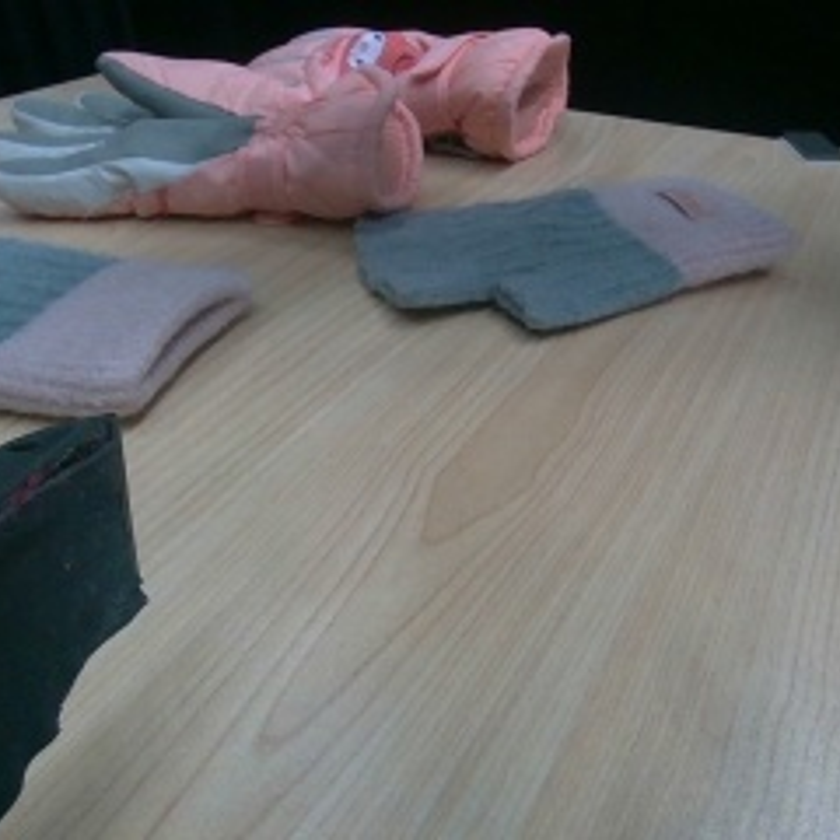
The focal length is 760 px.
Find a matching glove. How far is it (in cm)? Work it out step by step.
Location: (575, 253)
Edge pixels: (373, 286), (781, 227)
Span in the image = sqrt((781 - 373)**2 + (286 - 227)**2) = 412 px
Actual span ~ 15.8 cm
Distance from the camera = focal length * actual span / span in the image = 760 * 15.8 / 412 = 29.1 cm
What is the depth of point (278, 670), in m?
0.152
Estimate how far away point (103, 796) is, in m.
0.131
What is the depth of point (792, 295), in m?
0.281
